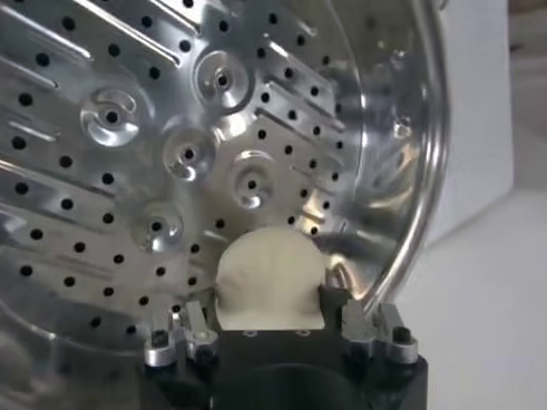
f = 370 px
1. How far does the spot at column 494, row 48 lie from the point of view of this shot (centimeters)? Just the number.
56.7
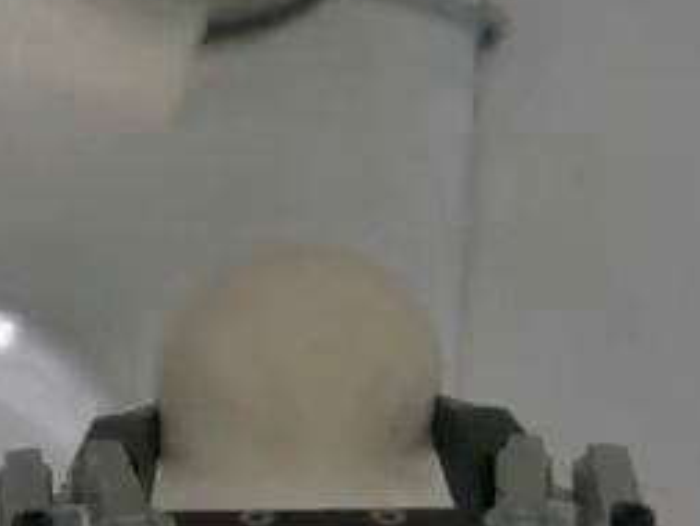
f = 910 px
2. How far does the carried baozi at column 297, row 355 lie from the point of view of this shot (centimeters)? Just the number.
22.2
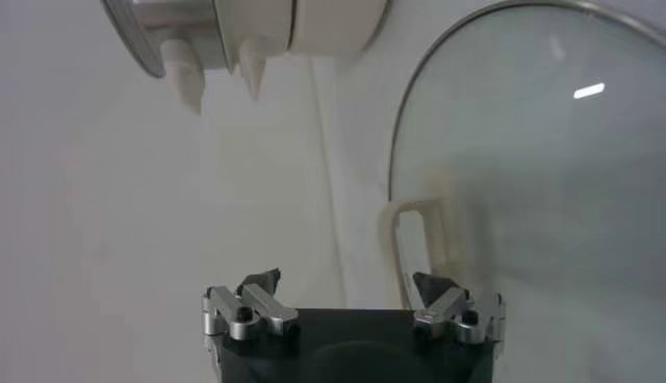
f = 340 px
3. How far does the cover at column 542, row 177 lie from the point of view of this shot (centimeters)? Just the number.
17.8
